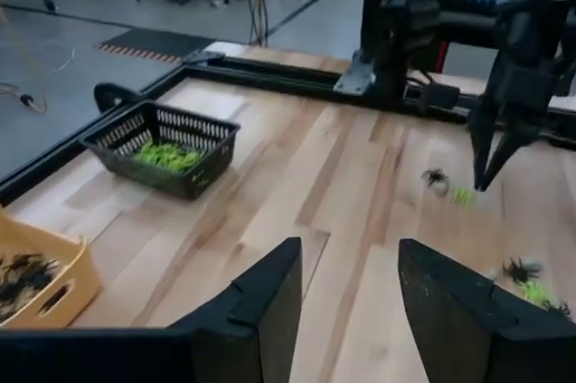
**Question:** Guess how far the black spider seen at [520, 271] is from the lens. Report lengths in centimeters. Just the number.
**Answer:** 35.2

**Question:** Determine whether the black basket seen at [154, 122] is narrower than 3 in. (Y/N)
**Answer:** N.

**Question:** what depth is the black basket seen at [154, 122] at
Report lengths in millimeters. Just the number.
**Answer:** 494

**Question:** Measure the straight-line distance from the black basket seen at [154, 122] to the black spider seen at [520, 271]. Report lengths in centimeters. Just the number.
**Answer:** 47.8

